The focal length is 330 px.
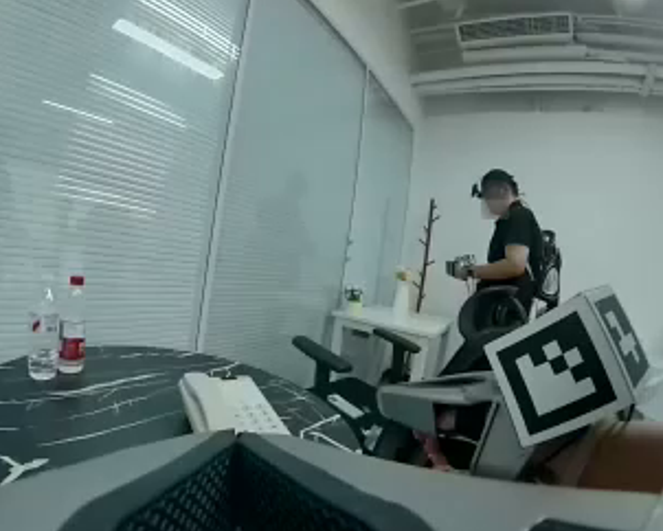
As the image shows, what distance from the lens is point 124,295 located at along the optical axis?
0.865m

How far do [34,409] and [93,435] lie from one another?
136 millimetres

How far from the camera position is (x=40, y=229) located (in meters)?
0.627

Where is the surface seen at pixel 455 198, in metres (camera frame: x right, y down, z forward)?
(1.117, -0.587, 2.971)

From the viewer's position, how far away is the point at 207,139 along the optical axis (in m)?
1.058

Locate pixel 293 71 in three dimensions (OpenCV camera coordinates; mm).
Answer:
(-144, -907, 1412)

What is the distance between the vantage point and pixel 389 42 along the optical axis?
7.653ft

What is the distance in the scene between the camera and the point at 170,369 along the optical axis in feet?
2.500

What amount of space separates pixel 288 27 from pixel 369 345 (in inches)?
80.14

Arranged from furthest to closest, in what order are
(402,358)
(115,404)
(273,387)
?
(402,358), (273,387), (115,404)

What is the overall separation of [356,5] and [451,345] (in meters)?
2.630

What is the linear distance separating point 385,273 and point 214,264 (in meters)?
1.800

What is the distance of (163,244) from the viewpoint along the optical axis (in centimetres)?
96.6

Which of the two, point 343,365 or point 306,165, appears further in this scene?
point 306,165

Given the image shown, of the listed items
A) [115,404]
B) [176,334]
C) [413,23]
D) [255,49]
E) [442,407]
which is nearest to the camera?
[442,407]

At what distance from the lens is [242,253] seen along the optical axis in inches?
50.13

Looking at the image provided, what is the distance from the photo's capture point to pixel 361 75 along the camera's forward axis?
199.7cm

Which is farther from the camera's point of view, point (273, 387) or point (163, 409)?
point (273, 387)

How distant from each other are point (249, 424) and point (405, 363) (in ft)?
3.807

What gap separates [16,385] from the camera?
17.32 inches

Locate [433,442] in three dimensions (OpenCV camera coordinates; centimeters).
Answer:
(8.1, 13.1, 23.8)

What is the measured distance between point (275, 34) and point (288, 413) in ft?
4.854

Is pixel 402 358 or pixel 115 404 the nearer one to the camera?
pixel 115 404
